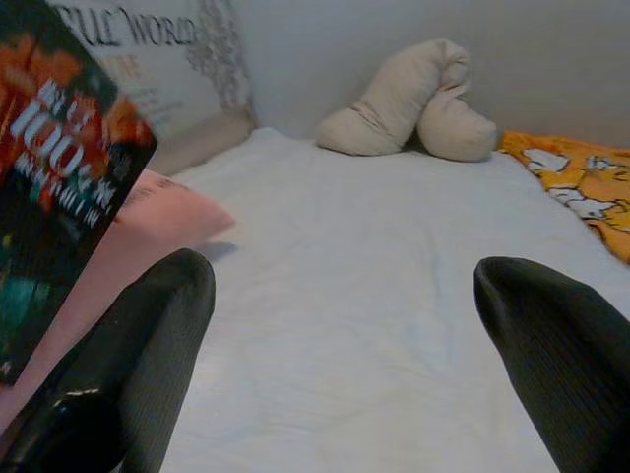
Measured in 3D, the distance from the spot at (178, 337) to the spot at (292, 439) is 242 mm.
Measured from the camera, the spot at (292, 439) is 285 mm away.
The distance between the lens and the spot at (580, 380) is 66 mm.
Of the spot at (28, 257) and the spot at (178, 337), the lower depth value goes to the spot at (178, 337).
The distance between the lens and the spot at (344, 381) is 339 mm.
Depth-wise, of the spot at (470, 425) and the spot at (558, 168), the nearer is the spot at (470, 425).
